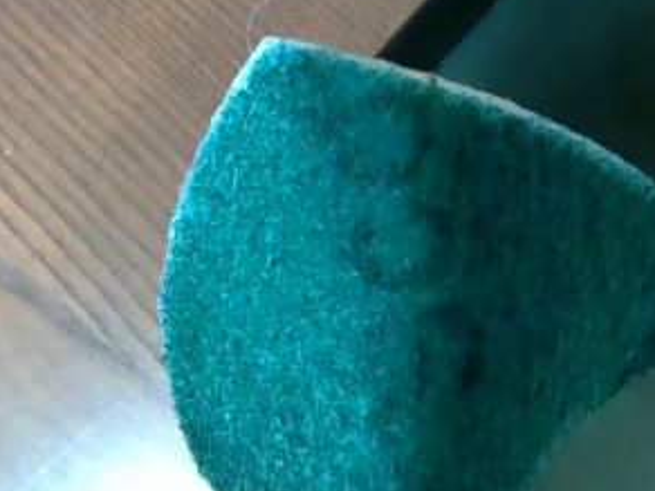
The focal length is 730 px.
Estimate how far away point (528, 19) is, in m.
0.24
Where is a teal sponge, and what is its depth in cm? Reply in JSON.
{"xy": [420, 348], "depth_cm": 7.0}
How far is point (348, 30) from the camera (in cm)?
24.2
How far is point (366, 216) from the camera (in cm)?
7.2
